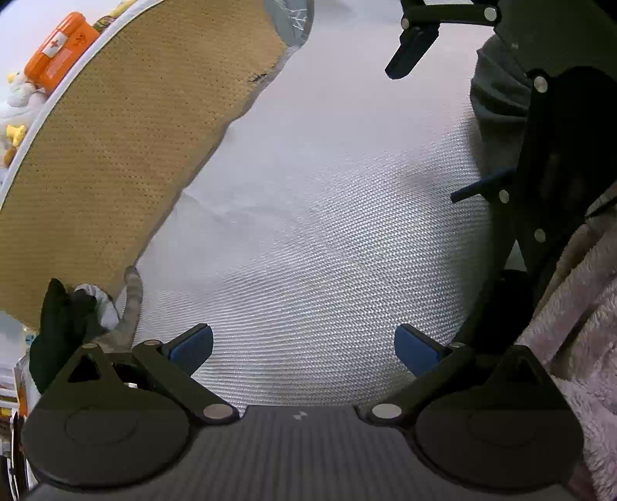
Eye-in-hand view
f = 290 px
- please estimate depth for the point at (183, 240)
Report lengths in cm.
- 49.3 cm
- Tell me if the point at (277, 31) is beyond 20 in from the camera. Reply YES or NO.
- YES
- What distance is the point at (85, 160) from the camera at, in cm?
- 49.1 cm
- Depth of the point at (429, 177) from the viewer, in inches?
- 10.4 in
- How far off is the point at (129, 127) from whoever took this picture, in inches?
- 20.5 in
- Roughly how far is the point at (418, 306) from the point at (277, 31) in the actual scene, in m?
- 0.772 m
